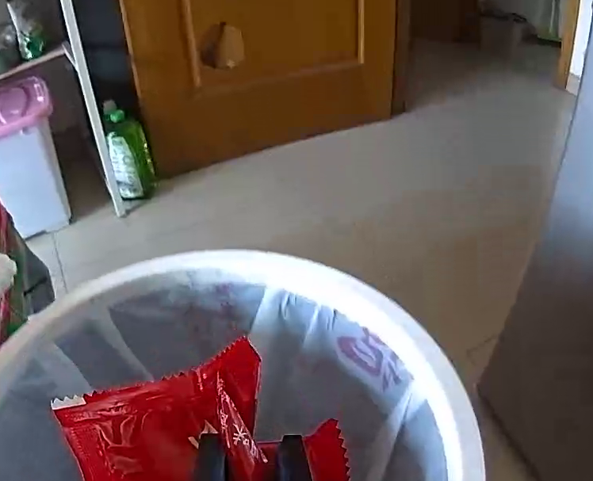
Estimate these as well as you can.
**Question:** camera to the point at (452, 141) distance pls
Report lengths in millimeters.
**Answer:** 1463 millimeters from the camera.

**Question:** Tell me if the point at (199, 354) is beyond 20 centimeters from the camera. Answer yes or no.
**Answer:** Yes

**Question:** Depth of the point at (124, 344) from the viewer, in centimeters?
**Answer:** The depth is 26.7 centimeters.

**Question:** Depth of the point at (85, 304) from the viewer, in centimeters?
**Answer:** Looks like 24.7 centimeters.

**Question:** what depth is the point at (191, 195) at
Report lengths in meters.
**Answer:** The point at (191, 195) sits about 1.205 meters away.

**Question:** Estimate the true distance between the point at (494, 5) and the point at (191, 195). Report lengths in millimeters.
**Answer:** I'd say 2437 millimeters.

